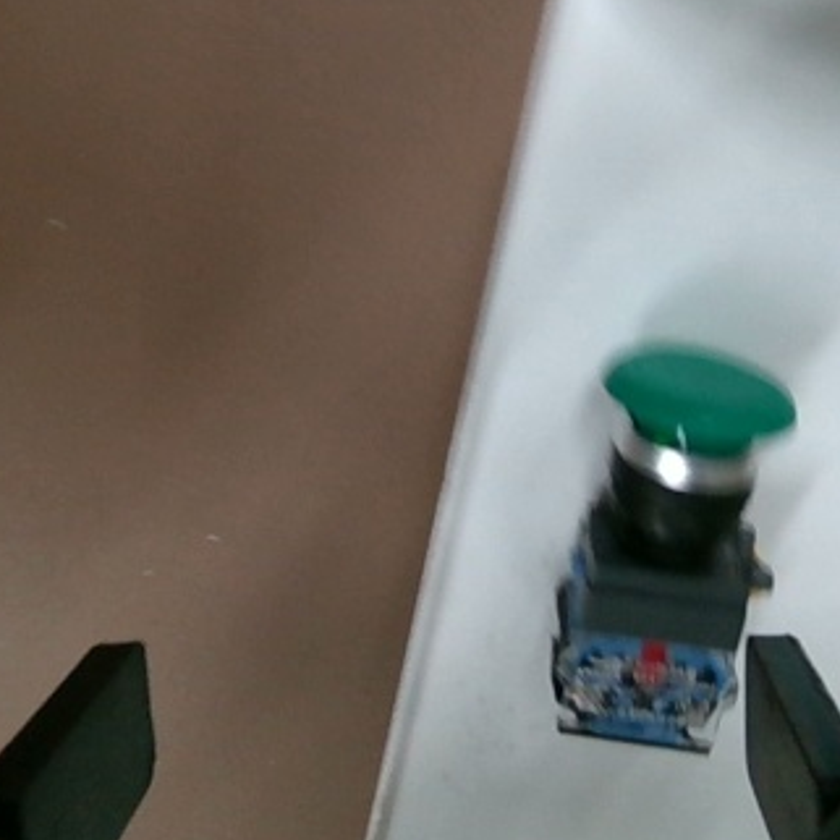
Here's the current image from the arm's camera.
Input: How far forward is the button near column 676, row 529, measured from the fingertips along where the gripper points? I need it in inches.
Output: roughly 3.5 inches
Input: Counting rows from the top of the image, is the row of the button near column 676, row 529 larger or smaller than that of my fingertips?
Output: smaller
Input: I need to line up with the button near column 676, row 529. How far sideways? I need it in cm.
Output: right 5.2 centimeters
